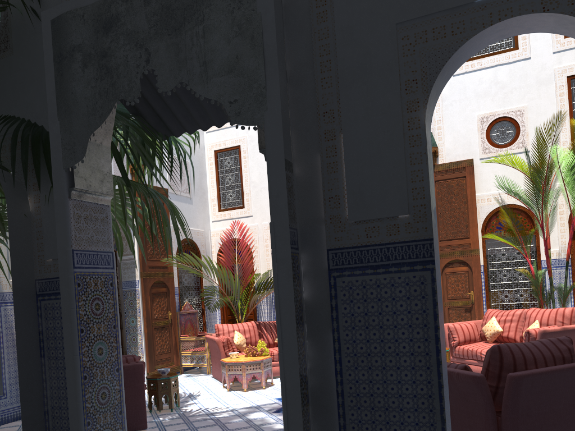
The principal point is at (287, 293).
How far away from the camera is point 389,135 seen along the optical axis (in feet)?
6.66

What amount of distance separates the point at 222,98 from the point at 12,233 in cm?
157

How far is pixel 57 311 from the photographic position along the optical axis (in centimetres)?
283

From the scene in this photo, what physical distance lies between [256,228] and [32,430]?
16.7 feet

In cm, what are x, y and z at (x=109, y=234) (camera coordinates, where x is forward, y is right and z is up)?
(264, -95, 32)

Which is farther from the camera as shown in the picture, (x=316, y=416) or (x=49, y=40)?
(x=49, y=40)

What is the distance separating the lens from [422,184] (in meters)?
1.99

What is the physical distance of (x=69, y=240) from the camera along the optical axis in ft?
7.88

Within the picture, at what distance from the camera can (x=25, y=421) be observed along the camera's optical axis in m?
2.79

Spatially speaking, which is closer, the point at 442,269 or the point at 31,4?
the point at 31,4

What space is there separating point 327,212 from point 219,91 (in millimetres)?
677

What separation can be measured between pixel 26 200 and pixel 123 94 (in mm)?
1084

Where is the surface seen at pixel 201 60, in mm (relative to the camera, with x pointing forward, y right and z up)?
(2047, -356, 970)

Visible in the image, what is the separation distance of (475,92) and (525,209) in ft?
5.26

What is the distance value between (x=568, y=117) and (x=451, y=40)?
4795 millimetres

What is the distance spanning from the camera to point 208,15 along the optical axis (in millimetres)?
2031

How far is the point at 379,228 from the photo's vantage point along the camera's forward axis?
2.07m

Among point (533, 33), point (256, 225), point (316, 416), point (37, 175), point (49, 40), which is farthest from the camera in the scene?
point (256, 225)

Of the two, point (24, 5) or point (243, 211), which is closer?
point (24, 5)

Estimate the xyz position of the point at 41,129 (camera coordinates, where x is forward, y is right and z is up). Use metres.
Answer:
(2.81, -1.41, 0.94)

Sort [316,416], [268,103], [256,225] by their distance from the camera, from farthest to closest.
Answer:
[256,225], [316,416], [268,103]

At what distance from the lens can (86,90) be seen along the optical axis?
2.31 metres

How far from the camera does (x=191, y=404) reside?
187 inches
